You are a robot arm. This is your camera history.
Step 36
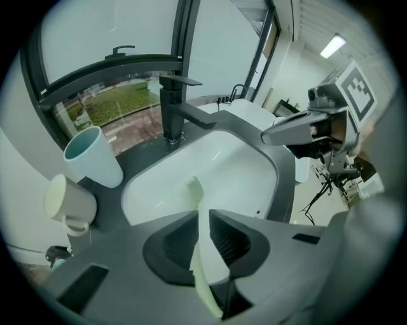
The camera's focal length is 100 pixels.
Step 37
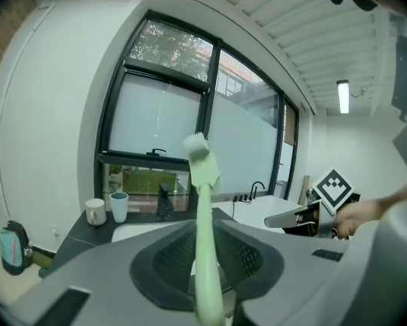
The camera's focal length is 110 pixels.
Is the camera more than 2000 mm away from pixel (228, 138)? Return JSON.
{"answer": false}
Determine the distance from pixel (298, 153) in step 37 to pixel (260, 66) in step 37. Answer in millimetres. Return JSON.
{"answer_mm": 2668}
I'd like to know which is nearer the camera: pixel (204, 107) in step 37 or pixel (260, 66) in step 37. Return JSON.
{"answer": "pixel (204, 107) in step 37"}
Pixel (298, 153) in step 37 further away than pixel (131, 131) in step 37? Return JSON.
{"answer": true}
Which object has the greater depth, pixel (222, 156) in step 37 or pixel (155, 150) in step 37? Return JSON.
{"answer": "pixel (222, 156) in step 37"}
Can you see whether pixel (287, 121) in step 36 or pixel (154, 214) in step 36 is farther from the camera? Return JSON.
{"answer": "pixel (154, 214) in step 36"}
